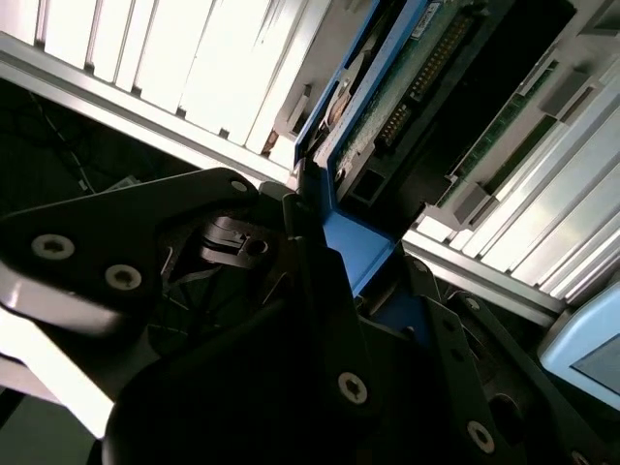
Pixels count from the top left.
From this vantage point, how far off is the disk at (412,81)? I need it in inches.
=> ~4.2 inches
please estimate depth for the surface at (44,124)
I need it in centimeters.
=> ~118.4 centimeters
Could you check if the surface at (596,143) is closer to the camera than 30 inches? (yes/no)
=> yes
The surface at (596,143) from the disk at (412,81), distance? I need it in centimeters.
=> ~31.3 centimeters
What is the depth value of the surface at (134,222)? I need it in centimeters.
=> ~8.0 centimeters
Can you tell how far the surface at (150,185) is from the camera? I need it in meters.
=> ~0.093 meters
